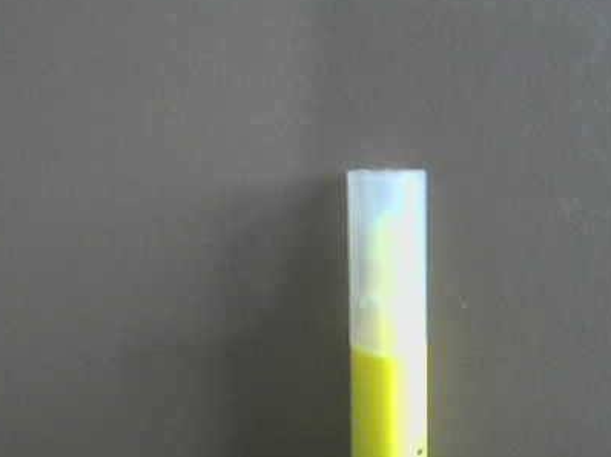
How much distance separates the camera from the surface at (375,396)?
13.3 cm
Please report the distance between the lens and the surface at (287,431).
15.3 cm
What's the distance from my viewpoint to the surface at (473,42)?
14.2 cm
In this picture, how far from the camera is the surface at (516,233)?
14.6 cm
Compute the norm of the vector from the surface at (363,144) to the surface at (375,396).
5.0 cm
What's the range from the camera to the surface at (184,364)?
15.2 cm
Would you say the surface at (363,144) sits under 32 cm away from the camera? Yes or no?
yes
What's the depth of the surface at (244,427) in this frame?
15.3 cm
